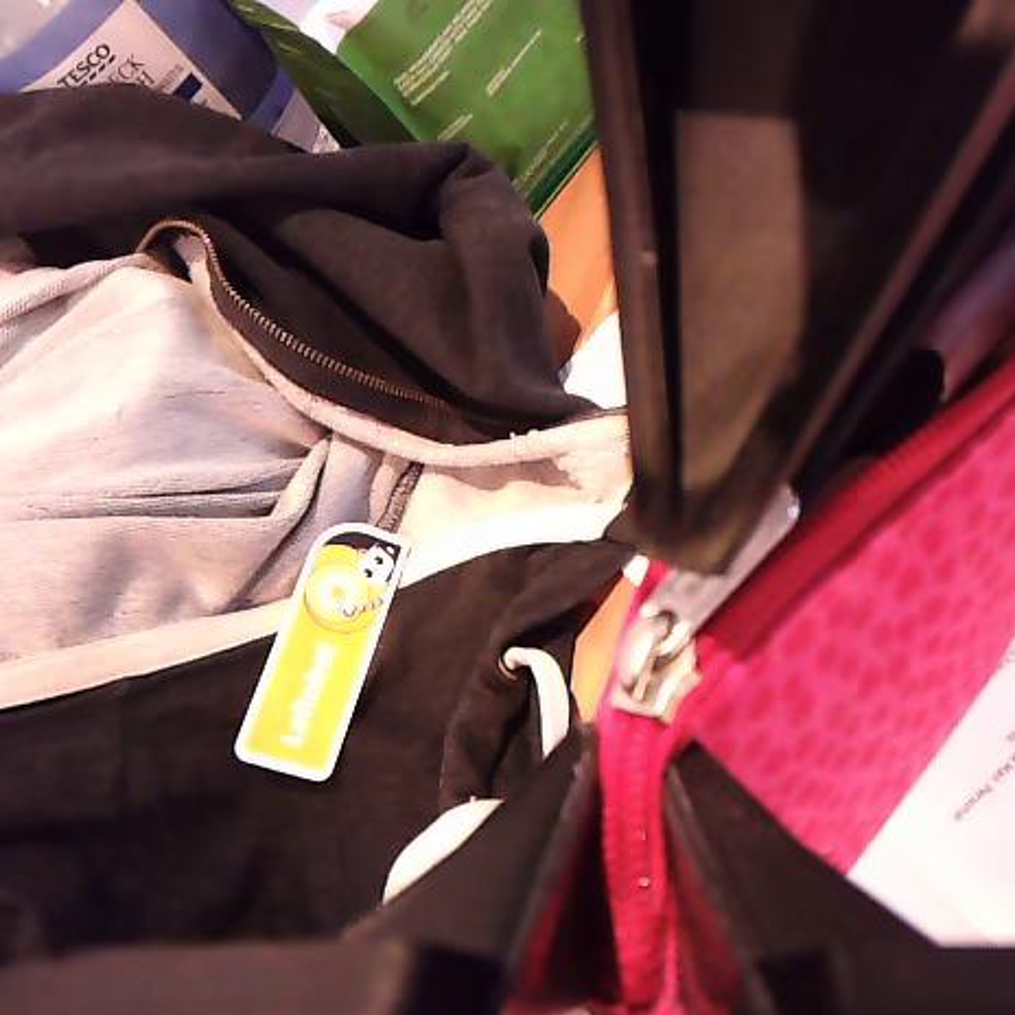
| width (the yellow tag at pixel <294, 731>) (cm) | 4 |
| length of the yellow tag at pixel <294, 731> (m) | 0.10 |
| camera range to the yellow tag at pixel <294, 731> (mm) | 370 |
